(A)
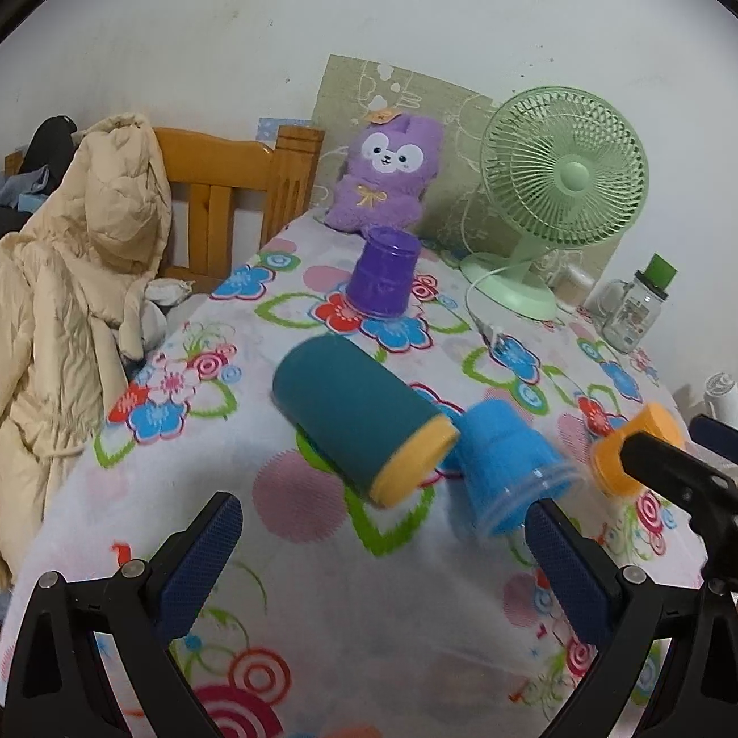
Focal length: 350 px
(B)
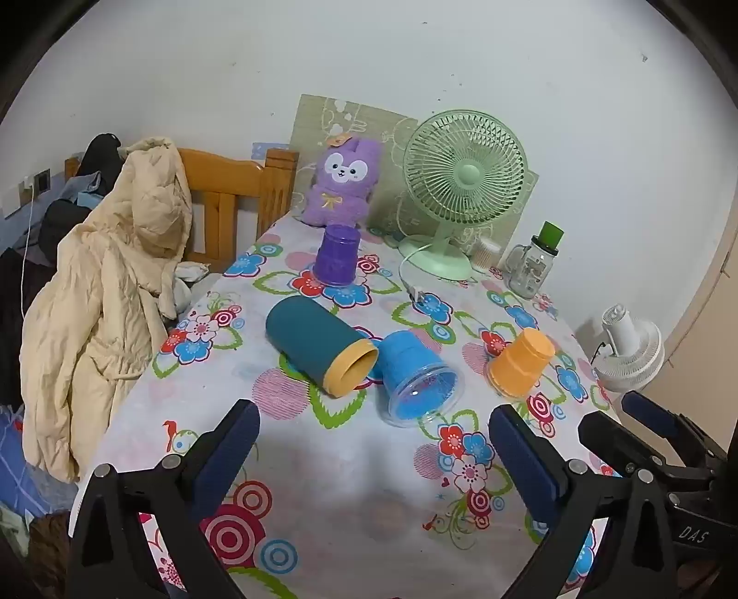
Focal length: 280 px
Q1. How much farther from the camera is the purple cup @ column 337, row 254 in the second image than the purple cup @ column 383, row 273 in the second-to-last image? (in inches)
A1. 3.1 inches.

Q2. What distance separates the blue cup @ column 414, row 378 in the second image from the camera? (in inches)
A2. 9.3 inches.

